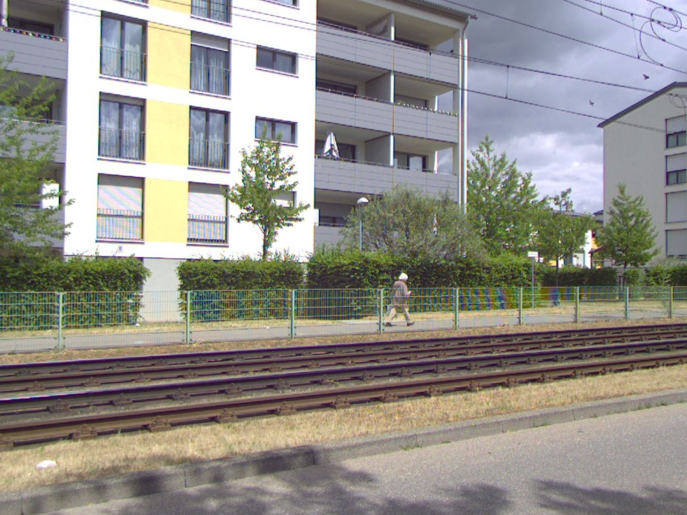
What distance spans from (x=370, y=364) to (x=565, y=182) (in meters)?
20.8

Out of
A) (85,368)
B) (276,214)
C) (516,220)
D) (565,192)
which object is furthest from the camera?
(516,220)

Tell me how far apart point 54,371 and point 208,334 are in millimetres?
4604

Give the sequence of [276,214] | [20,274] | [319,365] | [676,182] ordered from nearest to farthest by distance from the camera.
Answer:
[319,365] → [20,274] → [276,214] → [676,182]

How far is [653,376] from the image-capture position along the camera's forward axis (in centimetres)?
844

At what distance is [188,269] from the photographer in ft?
59.6

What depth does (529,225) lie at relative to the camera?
33.8 m

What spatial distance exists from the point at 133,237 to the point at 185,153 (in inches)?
143

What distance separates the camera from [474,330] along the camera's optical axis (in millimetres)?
15301

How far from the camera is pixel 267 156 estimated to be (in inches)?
798

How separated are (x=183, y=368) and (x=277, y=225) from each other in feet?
50.0

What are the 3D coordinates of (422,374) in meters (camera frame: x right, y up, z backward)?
(1.22, -1.77, -9.83)

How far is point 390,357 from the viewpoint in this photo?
11428 mm

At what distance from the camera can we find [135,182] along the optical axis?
21.6 meters

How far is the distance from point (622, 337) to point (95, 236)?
53.5 ft

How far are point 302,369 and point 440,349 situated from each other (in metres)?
4.16

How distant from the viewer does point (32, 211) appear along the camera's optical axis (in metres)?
17.7

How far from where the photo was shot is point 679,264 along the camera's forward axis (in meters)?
38.1

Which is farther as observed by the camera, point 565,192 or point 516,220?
point 516,220

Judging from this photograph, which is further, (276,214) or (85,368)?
(276,214)

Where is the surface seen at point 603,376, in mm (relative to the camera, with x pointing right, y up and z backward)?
(3672, -1626, -9014)

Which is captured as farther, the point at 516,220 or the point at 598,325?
the point at 516,220

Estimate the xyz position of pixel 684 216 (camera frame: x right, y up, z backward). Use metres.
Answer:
(25.06, 2.90, -47.33)
